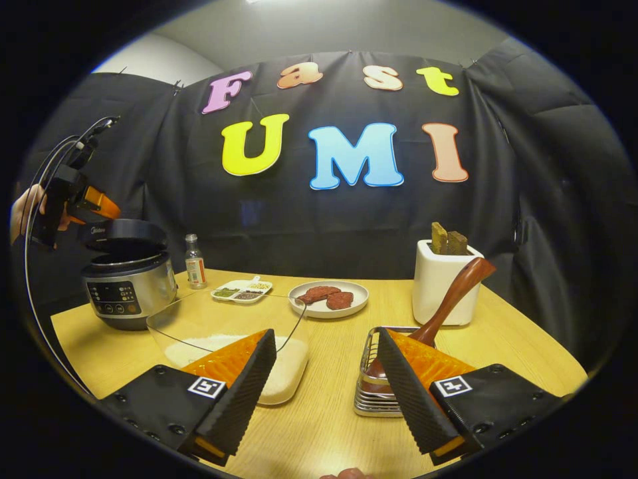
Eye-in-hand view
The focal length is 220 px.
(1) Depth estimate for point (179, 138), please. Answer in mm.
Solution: That's 821 mm.
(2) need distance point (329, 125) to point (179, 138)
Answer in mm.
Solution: roughly 789 mm
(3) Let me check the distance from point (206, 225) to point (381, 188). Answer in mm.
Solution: ~736 mm
